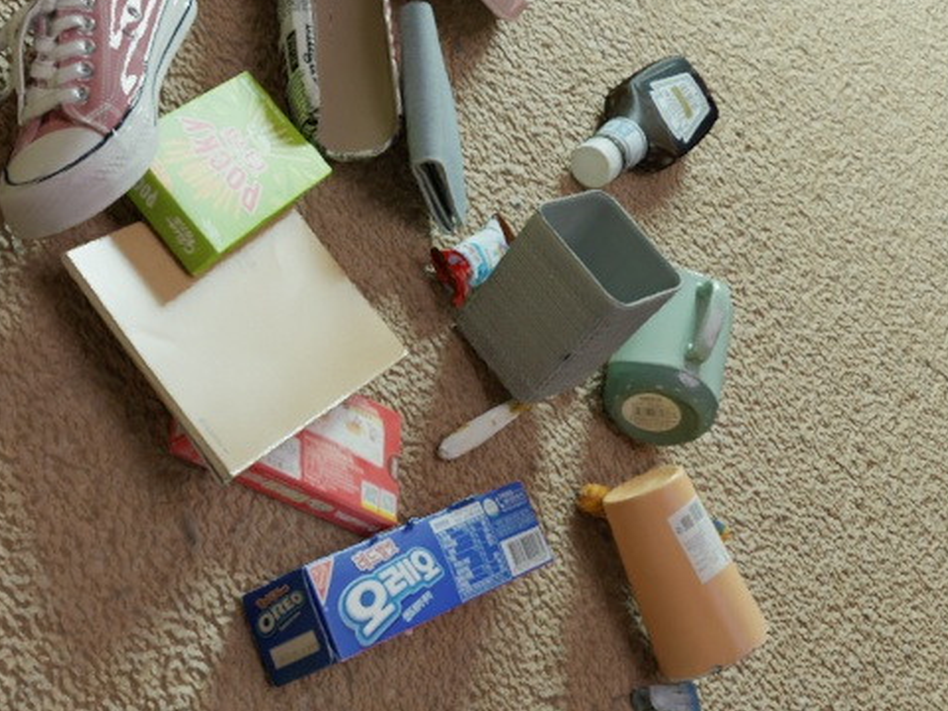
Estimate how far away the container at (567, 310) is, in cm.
120.2
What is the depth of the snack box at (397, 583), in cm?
103.4
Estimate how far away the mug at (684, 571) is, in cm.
119.2
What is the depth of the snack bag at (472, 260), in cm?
124.3
